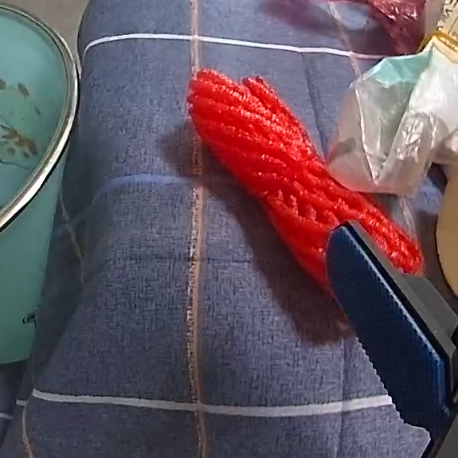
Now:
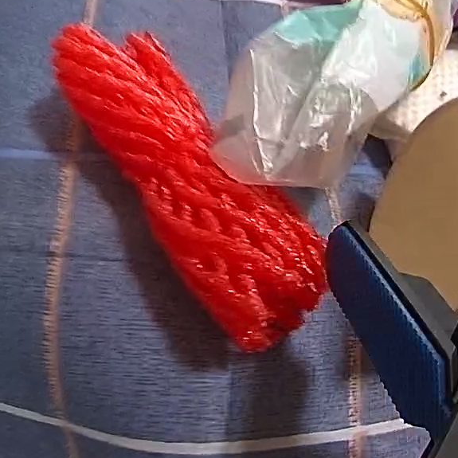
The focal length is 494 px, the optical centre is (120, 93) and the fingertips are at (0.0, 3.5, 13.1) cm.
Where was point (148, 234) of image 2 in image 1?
[274, 237]
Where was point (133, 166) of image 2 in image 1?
[260, 183]
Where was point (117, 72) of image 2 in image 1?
[248, 107]
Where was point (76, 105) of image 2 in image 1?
[208, 135]
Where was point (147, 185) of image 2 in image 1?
[275, 197]
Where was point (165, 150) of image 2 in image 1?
[289, 168]
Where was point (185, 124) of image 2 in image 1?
[303, 148]
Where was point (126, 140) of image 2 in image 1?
[256, 162]
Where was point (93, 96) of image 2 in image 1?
[227, 127]
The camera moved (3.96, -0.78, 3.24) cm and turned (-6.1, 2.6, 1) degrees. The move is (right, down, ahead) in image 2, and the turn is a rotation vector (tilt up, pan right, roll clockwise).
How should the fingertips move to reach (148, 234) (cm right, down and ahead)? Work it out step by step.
Match in image 1: (274, 237)
Lens distortion: too large to triangulate
Depth ≈ 14.5 cm
Right of the camera ≈ 0.8 cm
Down from the camera ≈ 4.3 cm
Offset = (right, down, depth) − fingertips = (0.8, 4.3, 14.5) − (0.0, 3.5, 13.1) = (0.8, 0.8, 1.4) cm
Between the fingers? maybe
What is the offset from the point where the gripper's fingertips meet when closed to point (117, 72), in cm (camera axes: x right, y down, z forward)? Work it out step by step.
Match in image 1: (248, 107)
Lens distortion: small
With the camera's turn undone = (248, 107) rotated by (6.1, -2.6, -1) degrees = (224, 52)
Parallax in x = 224 − 117 = 107 px
Pixels from centre = 224 − 120 = 104 px
Depth = (focal length × move right − pixels from centre × move ahead) / parallax = (494 × 3.96 − 104 × 3.24) / 107 = (1956.24 − 336.96) / 107 = 1619.28 / 107 = 15.1 cm
Right of the camera = (x − centre x) × depth / focal length = (117 − 120) × 15.1 / 494 = -0.1 cm
Down from the camera = (y − centre y) × depth / focal length = (72 − 93) × 15.1 / 494 = -0.6 cm
Offset = (right, down, depth) − fingertips = (-0.1, -0.6, 15.1) − (0.0, 3.5, 13.1) = (-0.1, -4.1, 2.0) cm
Between the fingers? no
